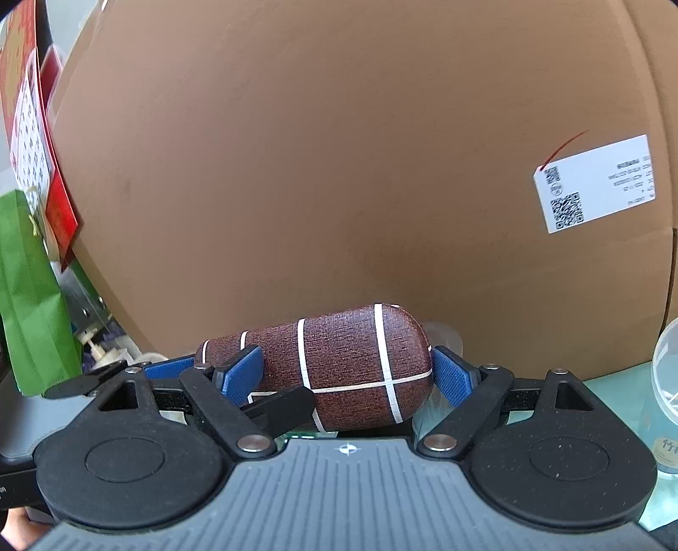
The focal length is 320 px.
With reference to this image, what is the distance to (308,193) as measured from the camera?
0.186m

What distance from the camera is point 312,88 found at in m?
0.149

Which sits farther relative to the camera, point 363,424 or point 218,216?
point 218,216

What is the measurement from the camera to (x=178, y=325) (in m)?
0.327

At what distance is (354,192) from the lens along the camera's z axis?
0.177 m

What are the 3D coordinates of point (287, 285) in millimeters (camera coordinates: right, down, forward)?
(-46, 7, 233)

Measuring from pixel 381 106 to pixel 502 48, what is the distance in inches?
2.80

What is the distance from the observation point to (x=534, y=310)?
0.181 metres

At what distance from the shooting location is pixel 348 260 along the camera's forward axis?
0.669ft

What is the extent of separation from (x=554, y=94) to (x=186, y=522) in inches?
7.70

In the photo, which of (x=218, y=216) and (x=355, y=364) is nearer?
(x=355, y=364)

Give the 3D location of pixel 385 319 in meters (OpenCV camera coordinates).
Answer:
(0.015, 0.018, 0.127)

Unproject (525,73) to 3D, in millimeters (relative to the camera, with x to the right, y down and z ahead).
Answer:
(85, -98, 112)

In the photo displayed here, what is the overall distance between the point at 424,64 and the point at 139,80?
8.31 inches

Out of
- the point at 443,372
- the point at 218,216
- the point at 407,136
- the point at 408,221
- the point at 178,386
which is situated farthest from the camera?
the point at 218,216

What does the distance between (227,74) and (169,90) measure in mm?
56

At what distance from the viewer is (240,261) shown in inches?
9.27

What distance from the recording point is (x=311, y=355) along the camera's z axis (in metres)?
0.128

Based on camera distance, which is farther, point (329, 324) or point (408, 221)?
point (408, 221)

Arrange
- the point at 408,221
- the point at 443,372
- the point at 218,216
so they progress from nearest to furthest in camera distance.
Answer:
the point at 443,372
the point at 408,221
the point at 218,216

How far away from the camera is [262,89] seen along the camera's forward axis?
0.512ft

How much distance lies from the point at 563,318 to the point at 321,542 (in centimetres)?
20.7

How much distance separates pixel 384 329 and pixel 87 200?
0.373 m
